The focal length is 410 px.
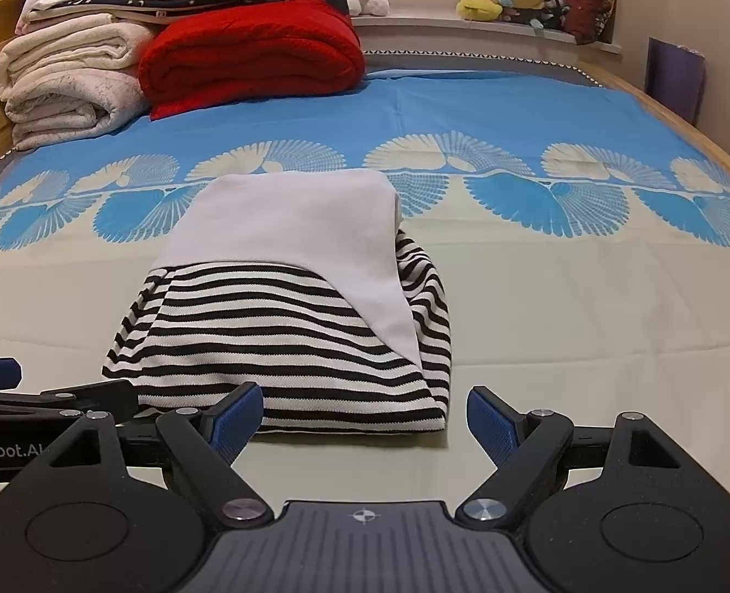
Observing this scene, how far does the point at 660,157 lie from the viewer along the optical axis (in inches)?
25.87

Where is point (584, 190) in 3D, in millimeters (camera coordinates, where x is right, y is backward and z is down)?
(343, -559, -165)

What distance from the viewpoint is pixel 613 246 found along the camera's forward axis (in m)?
0.458

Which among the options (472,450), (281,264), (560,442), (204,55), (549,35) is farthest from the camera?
(549,35)

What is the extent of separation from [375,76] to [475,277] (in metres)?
0.834

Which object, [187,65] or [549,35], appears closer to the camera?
[187,65]

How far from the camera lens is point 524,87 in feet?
3.149

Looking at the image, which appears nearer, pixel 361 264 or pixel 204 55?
pixel 361 264

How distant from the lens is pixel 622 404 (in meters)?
0.298

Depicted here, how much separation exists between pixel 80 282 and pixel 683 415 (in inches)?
27.92

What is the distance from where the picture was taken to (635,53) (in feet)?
3.471

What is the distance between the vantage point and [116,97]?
836 millimetres

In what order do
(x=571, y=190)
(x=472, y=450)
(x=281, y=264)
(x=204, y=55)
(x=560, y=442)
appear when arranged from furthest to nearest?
(x=204, y=55), (x=571, y=190), (x=281, y=264), (x=472, y=450), (x=560, y=442)

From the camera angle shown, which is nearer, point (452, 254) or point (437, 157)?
point (452, 254)

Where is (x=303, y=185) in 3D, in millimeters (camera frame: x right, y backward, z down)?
(-63, -406, -114)

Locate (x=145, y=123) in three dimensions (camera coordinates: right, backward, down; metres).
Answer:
(-0.580, -0.898, -0.457)

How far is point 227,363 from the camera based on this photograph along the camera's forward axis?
291 mm

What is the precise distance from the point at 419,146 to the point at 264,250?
42.7 cm

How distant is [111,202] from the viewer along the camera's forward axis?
0.604 metres

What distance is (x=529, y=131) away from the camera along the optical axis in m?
0.727

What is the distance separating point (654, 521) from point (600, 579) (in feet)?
0.056

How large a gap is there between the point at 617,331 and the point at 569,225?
0.617ft

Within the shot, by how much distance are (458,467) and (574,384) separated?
131 millimetres
